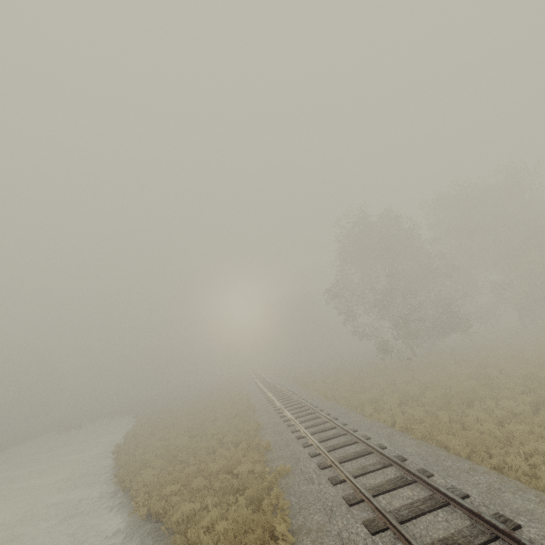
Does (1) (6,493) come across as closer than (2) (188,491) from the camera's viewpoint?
No

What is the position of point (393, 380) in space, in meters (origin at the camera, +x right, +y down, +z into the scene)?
(9.27, 8.28, 21.45)

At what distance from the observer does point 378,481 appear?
7987 millimetres

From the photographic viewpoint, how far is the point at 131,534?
32.2 ft

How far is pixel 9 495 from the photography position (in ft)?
62.0

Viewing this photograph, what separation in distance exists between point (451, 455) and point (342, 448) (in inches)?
145

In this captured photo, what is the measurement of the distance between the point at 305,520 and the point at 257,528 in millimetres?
1338

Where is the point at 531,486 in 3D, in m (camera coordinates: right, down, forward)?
(6.46, 5.35, 6.96)

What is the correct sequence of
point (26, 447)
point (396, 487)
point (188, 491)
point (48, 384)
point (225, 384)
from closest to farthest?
point (396, 487)
point (188, 491)
point (26, 447)
point (225, 384)
point (48, 384)

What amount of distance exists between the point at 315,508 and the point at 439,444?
5.50m

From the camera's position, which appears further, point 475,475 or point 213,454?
point 213,454

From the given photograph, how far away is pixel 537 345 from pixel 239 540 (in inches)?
1083

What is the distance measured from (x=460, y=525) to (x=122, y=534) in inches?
426

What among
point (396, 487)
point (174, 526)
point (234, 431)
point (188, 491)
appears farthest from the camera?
point (234, 431)

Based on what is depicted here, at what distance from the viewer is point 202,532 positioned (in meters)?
8.09

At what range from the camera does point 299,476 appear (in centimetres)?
971

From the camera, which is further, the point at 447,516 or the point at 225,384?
the point at 225,384

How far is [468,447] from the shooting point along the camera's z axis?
9033 millimetres
